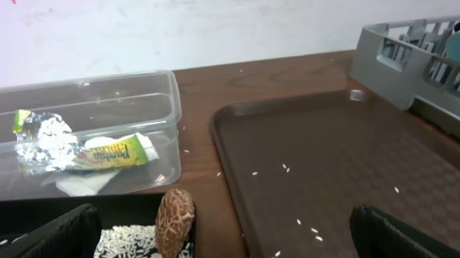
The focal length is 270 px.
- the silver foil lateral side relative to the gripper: left
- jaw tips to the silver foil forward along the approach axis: 14 cm
